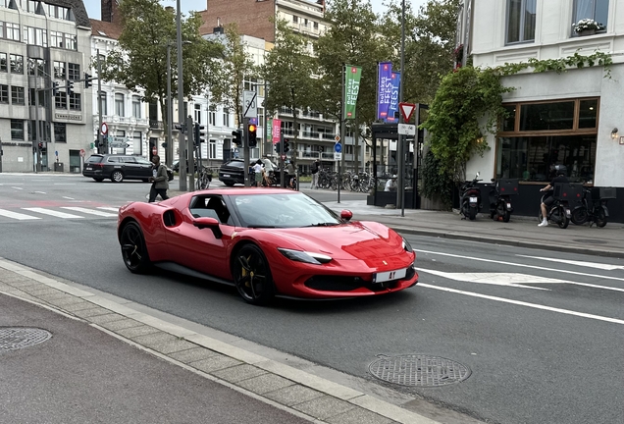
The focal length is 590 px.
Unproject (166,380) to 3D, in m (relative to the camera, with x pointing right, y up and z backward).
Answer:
(-1.02, -1.18, -4.16)

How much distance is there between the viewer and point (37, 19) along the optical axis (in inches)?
2451

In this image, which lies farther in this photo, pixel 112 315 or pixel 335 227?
pixel 335 227

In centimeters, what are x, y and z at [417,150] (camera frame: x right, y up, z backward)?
(385, 224, -2167)

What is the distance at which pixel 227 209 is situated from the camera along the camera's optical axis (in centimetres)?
715

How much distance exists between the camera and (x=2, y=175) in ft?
143

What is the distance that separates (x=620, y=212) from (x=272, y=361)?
47.6ft

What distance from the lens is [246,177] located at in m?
21.7

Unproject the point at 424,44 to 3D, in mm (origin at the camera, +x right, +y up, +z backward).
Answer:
(8498, 12655, -44938)

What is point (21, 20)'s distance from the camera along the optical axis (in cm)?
6109

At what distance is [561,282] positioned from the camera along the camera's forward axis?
826cm

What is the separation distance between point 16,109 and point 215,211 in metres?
61.0

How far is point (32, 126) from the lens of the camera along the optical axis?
61.7 meters

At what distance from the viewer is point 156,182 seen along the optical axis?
19.0 m

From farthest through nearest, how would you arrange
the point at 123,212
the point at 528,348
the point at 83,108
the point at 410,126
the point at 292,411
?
1. the point at 83,108
2. the point at 410,126
3. the point at 123,212
4. the point at 528,348
5. the point at 292,411

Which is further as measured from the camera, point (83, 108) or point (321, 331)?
point (83, 108)

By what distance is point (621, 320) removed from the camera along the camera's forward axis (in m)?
6.08

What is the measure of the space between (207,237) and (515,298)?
12.3ft

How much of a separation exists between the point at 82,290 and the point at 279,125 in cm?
4390

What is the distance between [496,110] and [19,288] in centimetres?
1490

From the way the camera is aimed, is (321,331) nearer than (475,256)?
Yes

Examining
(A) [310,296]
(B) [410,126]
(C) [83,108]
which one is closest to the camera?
(A) [310,296]

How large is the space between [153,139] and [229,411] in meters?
71.0
